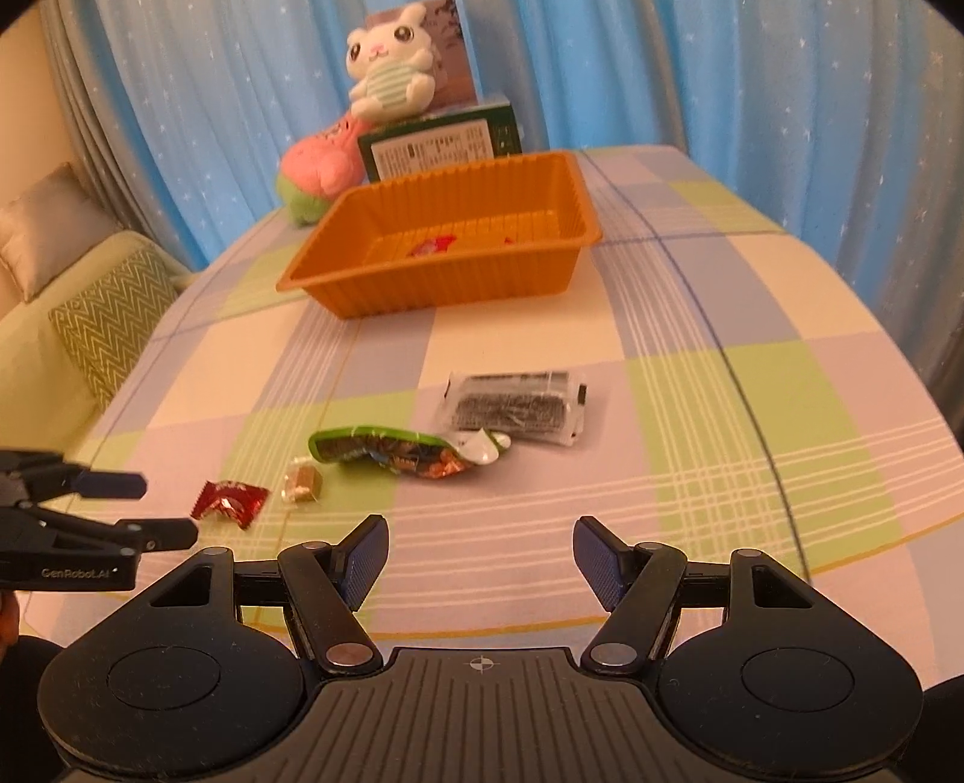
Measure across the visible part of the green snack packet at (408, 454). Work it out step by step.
Physical size ≈ 2.4 cm
Edges: (408, 473), (410, 431)
Size in pixels = sqrt((410 - 408)^2 + (473 - 431)^2) = 42 px
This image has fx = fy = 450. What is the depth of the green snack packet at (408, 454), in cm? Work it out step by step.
Depth = focal length * physical size / size in pixels = 450 * 2.4 / 42 = 25.7 cm
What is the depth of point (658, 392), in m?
0.272
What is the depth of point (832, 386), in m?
0.240
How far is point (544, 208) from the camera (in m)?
0.462
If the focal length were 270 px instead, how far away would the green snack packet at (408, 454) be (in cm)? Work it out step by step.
Depth = focal length * physical size / size in pixels = 270 * 2.4 / 42 = 15.4 cm
